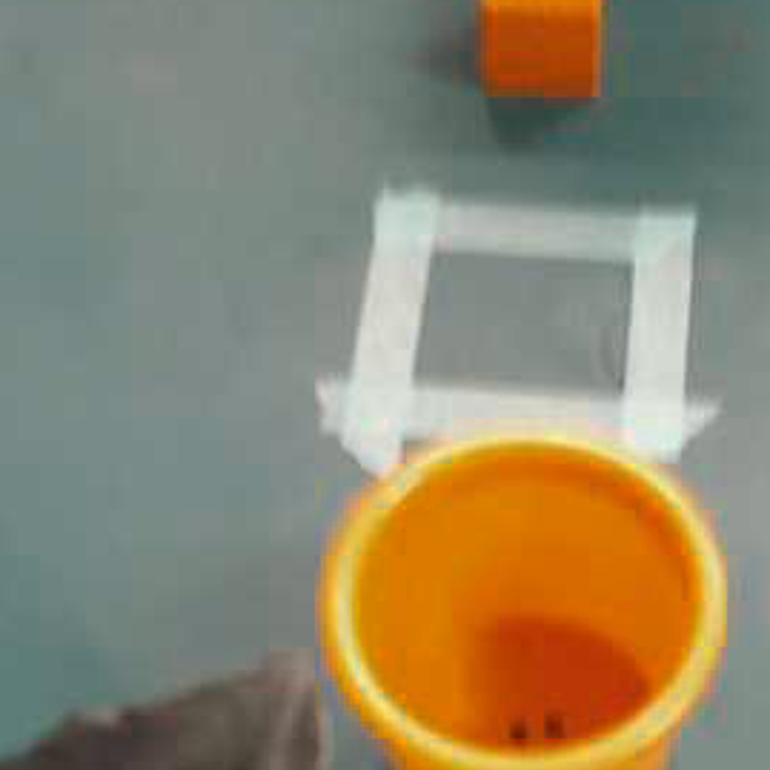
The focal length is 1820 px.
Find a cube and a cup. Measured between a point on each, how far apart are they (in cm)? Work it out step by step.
Cube: at (539, 21), depth ≈ 38.0 cm
Cup: at (528, 642), depth ≈ 31.5 cm
Gap across the image ≈ 12.9 cm
Depth gap = 38.0 − 31.5 = 6.5 cm
Total distance = √(gap across the image² + depth gap²) = √(12.9² + 6.5²) = 14.4 cm
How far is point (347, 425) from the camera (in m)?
0.351
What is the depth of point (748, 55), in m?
0.410
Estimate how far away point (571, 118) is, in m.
0.398
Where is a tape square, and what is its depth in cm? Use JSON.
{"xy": [522, 327], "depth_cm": 36.6}
